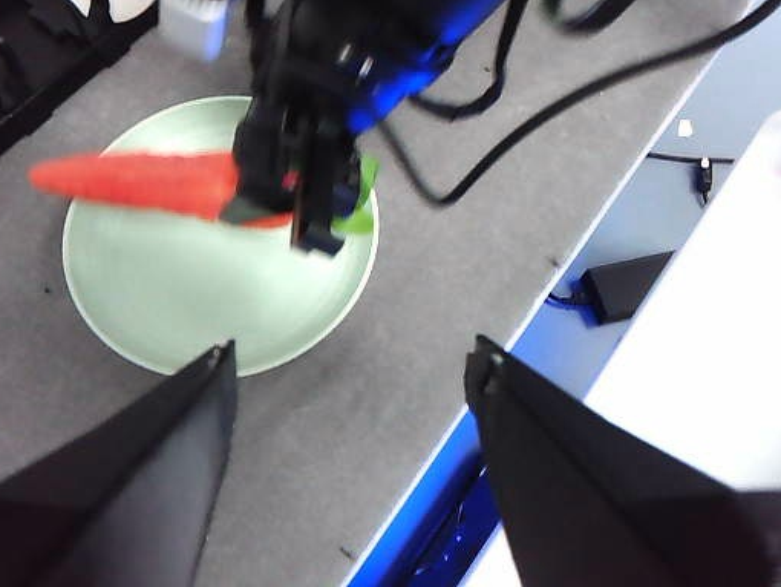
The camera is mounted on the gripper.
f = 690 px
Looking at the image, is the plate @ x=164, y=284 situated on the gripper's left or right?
Left!
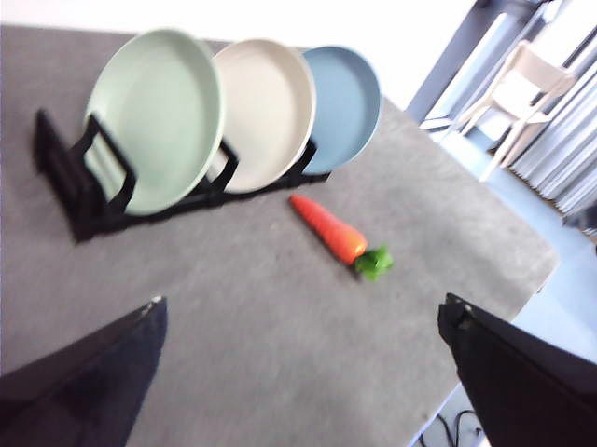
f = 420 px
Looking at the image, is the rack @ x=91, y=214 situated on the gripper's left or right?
Left!
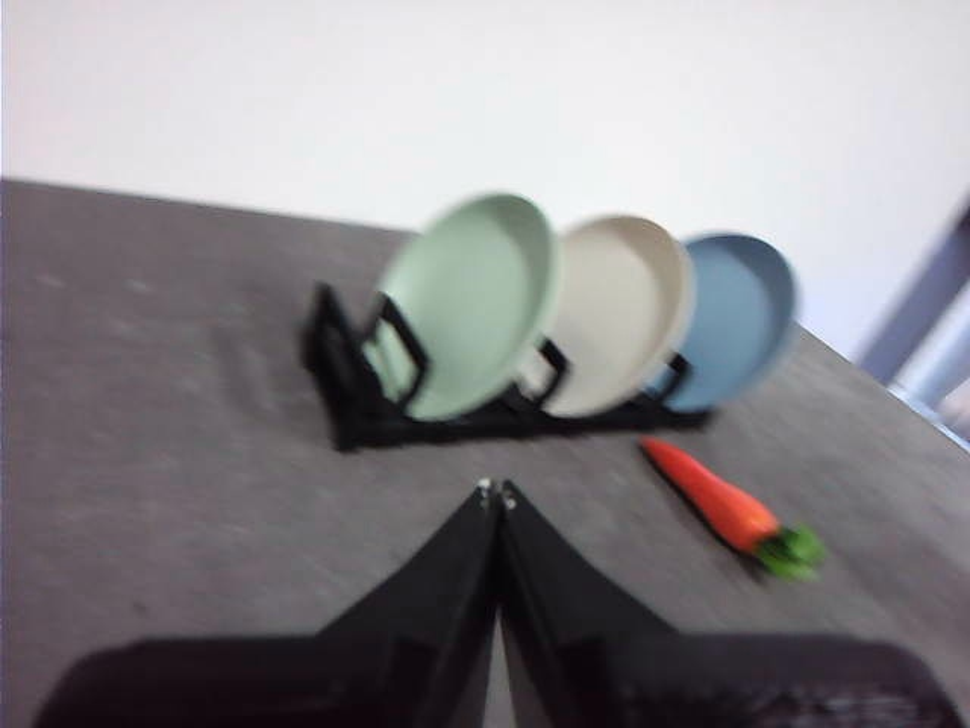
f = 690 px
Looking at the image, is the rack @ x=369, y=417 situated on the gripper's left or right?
Left!
